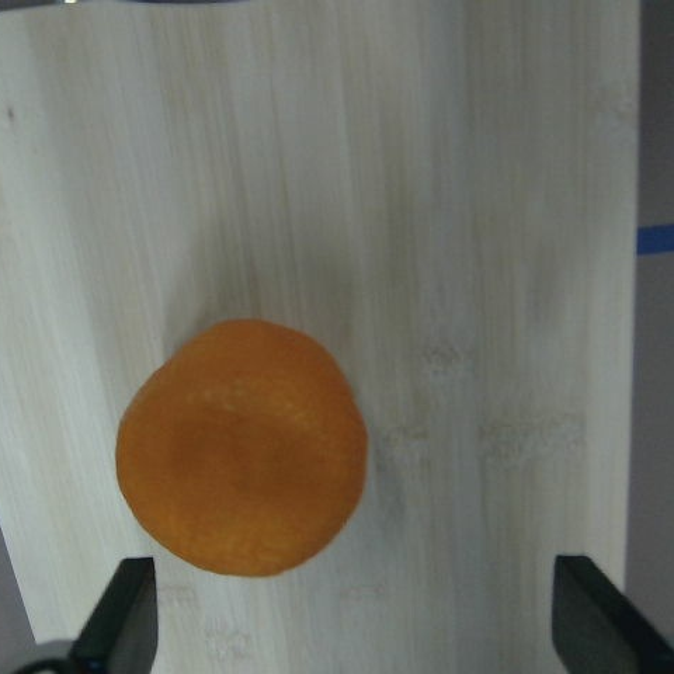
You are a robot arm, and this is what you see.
How far away does the orange sit from the point where this was shot?
A. 44.7 centimeters B. 27.4 centimeters C. 16.8 centimeters
-> C. 16.8 centimeters
What's the minimum gripper opening that fits around the orange?
A. 7.1 centimeters B. 13.6 centimeters
-> A. 7.1 centimeters
Can you estimate how far the orange at (243, 435) is from the bamboo cutting board at (389, 179)?
A. 19.3 centimeters B. 9.8 centimeters
-> B. 9.8 centimeters
Please tell me the depth of the bamboo cutting board as seen from the camera.
A. 21.0 centimeters B. 38.6 centimeters C. 71.1 centimeters D. 11.4 centimeters
-> A. 21.0 centimeters
